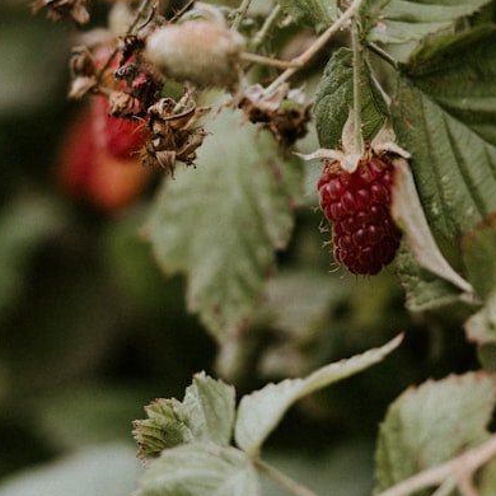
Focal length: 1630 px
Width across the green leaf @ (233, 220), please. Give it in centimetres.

approx. 3.1 centimetres

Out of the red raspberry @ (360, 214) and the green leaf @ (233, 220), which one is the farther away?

the green leaf

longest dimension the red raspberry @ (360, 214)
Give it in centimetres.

approx. 2.0 centimetres

